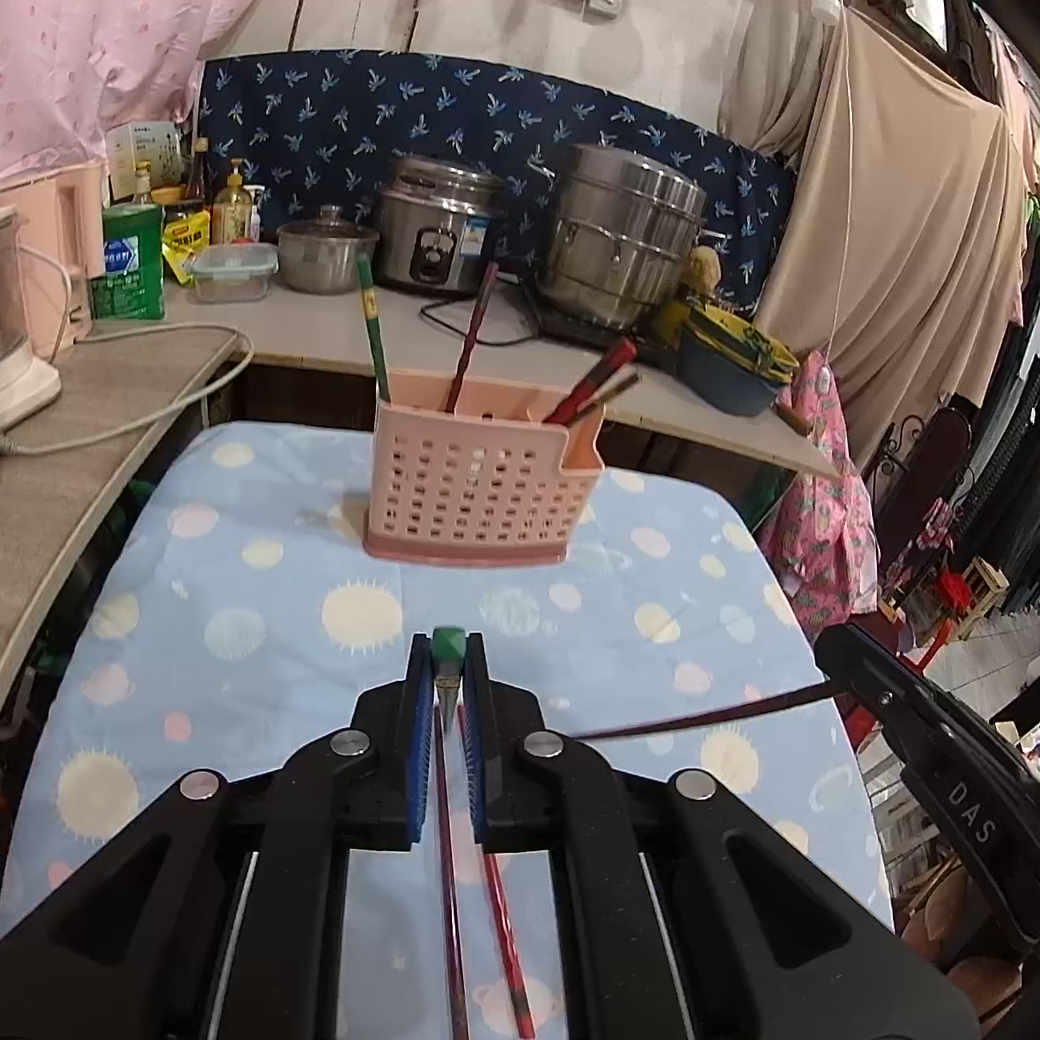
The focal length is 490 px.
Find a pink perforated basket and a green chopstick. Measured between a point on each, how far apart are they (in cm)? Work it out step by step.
Pink perforated basket: at (483, 486), depth: about 37.5 cm
Green chopstick: at (367, 301), depth: about 27.7 cm
Offset across the image: about 13.2 cm
Depth offset = 37.5 - 27.7 = 9.8 cm
Distance = sqrt(offset across the image^2 + depth offset^2) = sqrt(13.2^2 + 9.8^2) = 16.4 cm
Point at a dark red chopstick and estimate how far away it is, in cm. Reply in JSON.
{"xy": [621, 355], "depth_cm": 30.4}
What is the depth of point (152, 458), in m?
0.466
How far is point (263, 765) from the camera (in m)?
0.267
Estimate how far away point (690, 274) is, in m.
0.833
